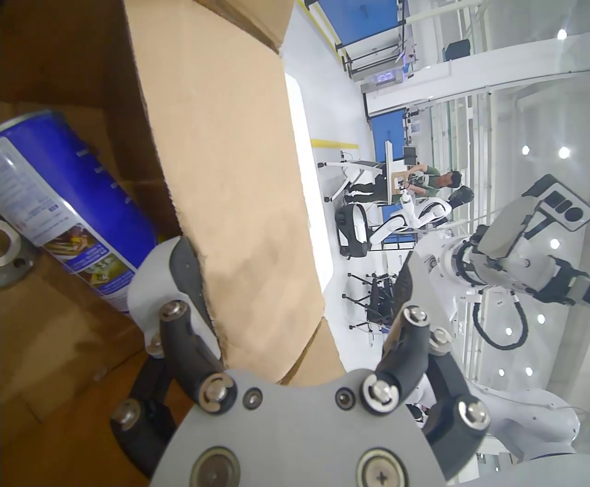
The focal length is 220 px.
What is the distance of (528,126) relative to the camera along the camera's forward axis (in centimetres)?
423.8

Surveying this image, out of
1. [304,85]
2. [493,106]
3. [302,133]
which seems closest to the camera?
[302,133]

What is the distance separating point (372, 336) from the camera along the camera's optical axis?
411.0 centimetres

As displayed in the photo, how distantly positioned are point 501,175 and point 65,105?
6.80 metres

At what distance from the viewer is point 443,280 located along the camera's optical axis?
1.115 feet

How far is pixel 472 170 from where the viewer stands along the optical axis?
5.04 metres

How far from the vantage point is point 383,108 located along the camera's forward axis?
16.574ft

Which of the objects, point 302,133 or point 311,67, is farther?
point 311,67

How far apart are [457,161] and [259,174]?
6.49 metres

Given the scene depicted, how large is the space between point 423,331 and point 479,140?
6668mm

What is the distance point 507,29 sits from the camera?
3.57m

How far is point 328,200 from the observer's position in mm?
2550

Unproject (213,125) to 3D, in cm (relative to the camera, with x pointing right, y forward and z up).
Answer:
(-4.7, 11.5, 6.3)

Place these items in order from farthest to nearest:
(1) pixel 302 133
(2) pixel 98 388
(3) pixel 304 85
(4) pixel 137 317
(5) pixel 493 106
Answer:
(5) pixel 493 106
(3) pixel 304 85
(1) pixel 302 133
(2) pixel 98 388
(4) pixel 137 317

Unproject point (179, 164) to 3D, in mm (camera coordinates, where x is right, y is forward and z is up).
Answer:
(-57, 100, 37)

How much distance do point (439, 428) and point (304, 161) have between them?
0.61 meters

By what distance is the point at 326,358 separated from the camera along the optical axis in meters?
0.20

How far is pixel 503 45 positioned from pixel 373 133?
2.97 metres

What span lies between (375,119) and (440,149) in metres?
1.74

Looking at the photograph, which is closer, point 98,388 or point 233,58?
point 233,58

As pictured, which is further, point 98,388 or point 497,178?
point 497,178

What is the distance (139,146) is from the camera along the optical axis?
0.701 ft

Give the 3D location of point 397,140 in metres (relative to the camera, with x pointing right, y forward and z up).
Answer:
(2.323, 5.297, 2.515)
